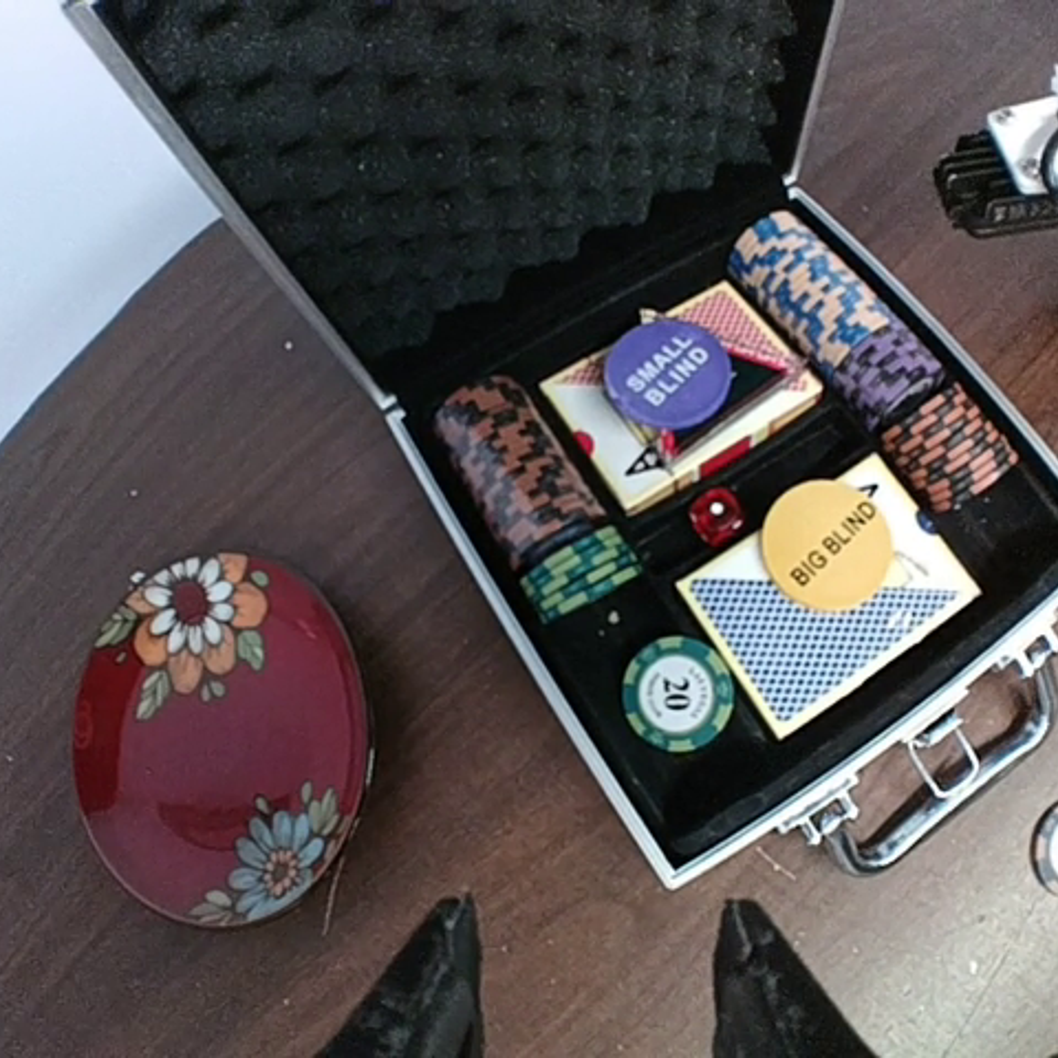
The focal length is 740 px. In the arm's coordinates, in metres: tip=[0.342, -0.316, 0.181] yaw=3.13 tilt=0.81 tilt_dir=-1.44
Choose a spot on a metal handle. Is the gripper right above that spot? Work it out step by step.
Metal handle: at (937, 803)
Going straight down, the gripper lands at: (658, 875)
Error right in the picture ≈ 0.098 m
Error up in the picture ≈ 0.018 m
Picture right, in the arm's axes = (cos(yaw), sin(yaw)) = (cos(3.13), sin(3.13)) = (-1.000, 0.012)
Picture up, in the arm's axes = (-sin(yaw), cos(yaw)) = (-0.012, -1.000)
Move = error right * picture right + error up * picture up = 0.098 * (-1.000, 0.012) + 0.018 * (-0.012, -1.000) = (-0.098, -0.017) m
Goal = tip + move = (0.342, -0.316) + (-0.098, -0.017) = (0.244, -0.333) m
Distance to move = sqrt((-0.098)^2 + (-0.017)^2) = 0.099 m
Lined up (within 0.02 m)? 0.099 >= 0.02, so no
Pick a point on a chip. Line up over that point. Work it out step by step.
Chip: at (679, 693)
Going straight down, the gripper lands at: (658, 875)
Error right in the picture ≈ 0.007 m
Error up in the picture ≈ 0.061 m
Picture right, in the arm's axes = (cos(yaw), sin(yaw)) = (cos(3.13), sin(3.13)) = (-1.000, 0.012)
Picture up, in the arm's axes = (-sin(yaw), cos(yaw)) = (-0.012, -1.000)
Move = error right * picture right + error up * picture up = 0.007 * (-1.000, 0.012) + 0.061 * (-0.012, -1.000) = (-0.008, -0.061) m
Goal = tip + move = (0.342, -0.316) + (-0.008, -0.061) = (0.334, -0.377) m
Distance to move = sqrt((-0.008)^2 + (-0.061)^2) = 0.062 m
Already lined up (within 0.02 m)? 0.062 >= 0.02, so no
